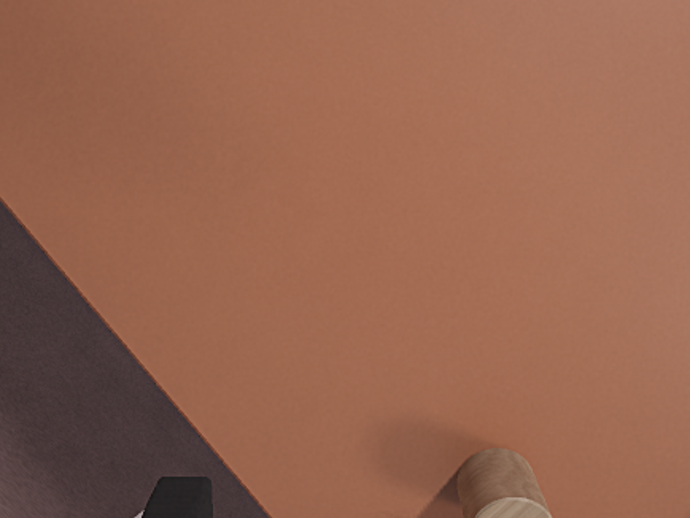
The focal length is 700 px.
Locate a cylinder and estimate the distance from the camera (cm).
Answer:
(504,510), 22.7 cm

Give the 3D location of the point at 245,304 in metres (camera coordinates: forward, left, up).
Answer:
(0.245, 0.035, -0.016)

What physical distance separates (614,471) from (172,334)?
17.0 centimetres

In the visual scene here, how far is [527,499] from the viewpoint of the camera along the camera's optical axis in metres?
0.23

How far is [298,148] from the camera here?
23.0 cm

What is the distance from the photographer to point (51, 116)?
23.0 cm

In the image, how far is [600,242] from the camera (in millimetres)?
236

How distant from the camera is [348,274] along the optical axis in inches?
9.50

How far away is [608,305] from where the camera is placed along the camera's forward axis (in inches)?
9.52

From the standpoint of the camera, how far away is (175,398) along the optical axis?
0.837ft

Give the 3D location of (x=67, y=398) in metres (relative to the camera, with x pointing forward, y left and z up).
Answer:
(0.665, 0.262, -0.132)

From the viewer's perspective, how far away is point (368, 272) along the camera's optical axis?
241mm

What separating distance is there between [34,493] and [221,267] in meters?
0.42
